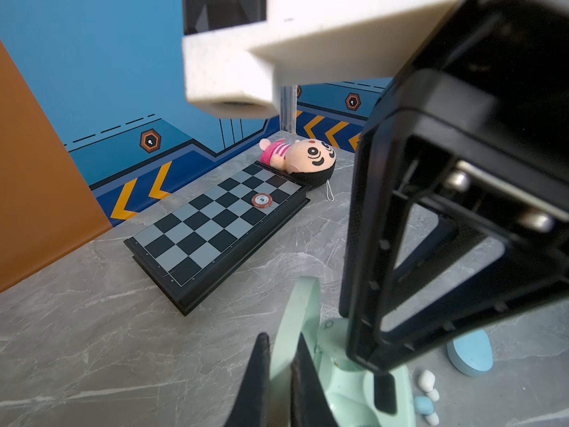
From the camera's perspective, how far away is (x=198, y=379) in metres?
0.283

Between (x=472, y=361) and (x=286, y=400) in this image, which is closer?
(x=286, y=400)

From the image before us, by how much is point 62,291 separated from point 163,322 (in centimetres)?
18.1

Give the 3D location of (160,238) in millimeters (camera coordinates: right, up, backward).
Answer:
(-206, -38, -392)

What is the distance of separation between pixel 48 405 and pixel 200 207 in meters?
0.299

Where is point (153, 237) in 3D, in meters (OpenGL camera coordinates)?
(-0.218, -0.037, -0.393)

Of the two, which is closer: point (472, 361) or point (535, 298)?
point (535, 298)

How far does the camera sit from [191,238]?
0.391 meters

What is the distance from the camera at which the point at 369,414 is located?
94 millimetres

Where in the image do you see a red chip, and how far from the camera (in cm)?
[261, 200], 45.9 cm

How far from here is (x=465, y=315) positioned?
0.242ft

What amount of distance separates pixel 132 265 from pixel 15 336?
15.3 cm

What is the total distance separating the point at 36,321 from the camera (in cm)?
33.1

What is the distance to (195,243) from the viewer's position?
38.5 cm

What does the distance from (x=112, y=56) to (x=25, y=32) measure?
104 millimetres

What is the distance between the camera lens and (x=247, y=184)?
0.501 metres

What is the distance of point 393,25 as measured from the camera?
2.59 inches

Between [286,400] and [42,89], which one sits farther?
[42,89]
